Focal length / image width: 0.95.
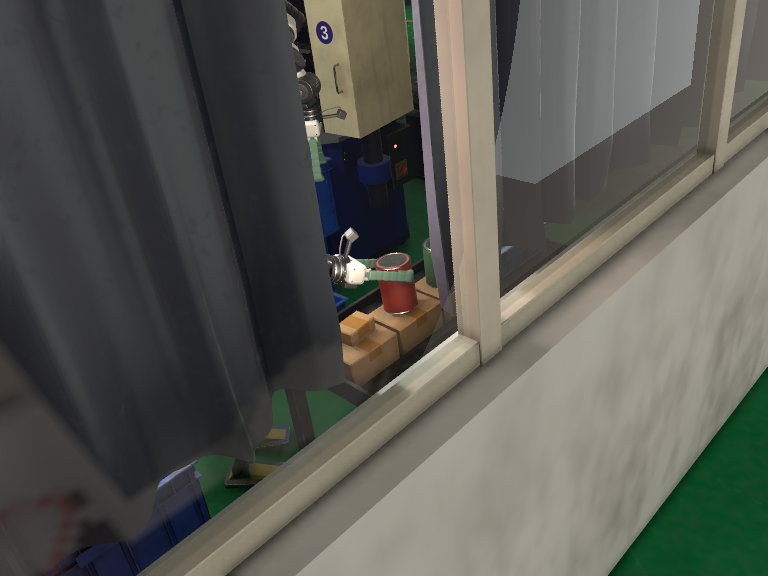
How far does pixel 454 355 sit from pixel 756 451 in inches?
68.77

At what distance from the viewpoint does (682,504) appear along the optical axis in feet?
8.090

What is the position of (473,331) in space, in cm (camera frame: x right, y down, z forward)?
(17.9, 8.7, 146.3)

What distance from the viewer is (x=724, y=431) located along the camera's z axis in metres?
2.725

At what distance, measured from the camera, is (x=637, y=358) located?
189.7 cm

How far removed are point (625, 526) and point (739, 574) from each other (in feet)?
1.195

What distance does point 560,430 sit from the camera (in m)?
1.677

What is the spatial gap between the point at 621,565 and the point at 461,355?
1.278 m

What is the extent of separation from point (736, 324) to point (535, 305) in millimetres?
1242

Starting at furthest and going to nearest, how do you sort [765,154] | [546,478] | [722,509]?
[722,509] → [765,154] → [546,478]

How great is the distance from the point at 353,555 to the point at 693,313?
1.357 meters

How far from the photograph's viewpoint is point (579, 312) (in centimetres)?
161.7

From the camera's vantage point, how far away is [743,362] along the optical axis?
269.9cm

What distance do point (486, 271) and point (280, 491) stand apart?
1.824ft

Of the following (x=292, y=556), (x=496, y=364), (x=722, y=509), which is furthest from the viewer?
(x=722, y=509)

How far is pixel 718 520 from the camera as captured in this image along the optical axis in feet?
7.859

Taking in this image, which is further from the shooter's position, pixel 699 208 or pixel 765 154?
pixel 765 154

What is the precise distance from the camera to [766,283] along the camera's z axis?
260.1cm

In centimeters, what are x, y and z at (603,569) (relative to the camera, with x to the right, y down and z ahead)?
(66.7, 85.5, 222.1)

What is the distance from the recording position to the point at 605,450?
1928mm

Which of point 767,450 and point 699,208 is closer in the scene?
point 699,208

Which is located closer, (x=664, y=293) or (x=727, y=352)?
(x=664, y=293)

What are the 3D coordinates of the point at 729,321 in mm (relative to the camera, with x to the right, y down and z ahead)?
(1137, 110, 2407)
